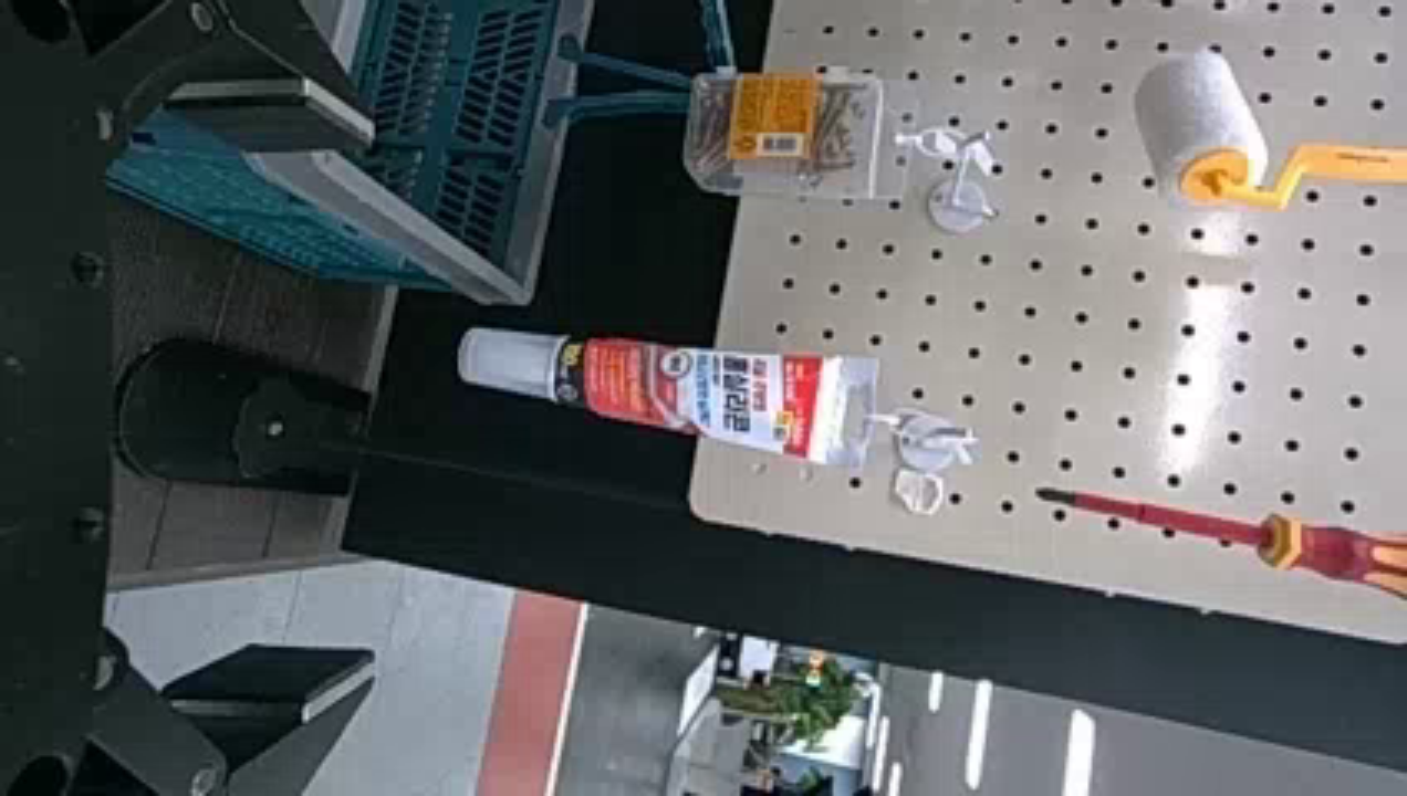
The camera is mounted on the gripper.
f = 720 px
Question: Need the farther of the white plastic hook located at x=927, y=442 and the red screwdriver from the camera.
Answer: The white plastic hook is more distant.

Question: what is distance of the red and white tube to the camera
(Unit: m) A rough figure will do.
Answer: Roughly 0.35m.

